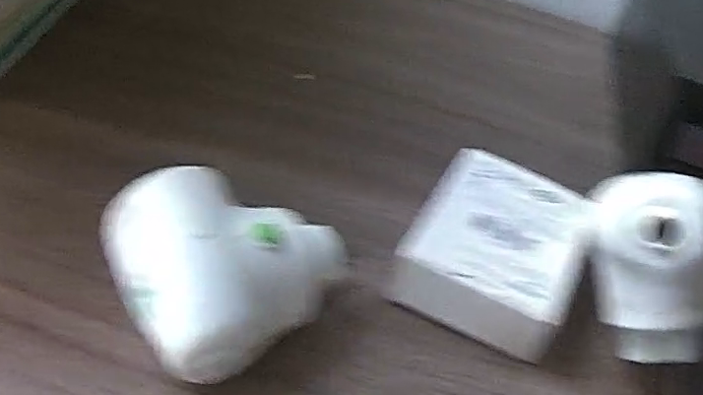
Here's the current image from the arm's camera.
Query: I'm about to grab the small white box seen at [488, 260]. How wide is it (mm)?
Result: To grasp the small white box seen at [488, 260], the gripper must open about 64 millimeters.
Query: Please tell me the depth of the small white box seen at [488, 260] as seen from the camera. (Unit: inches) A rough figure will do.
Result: The range from the camera to the small white box seen at [488, 260] is 10 inches.
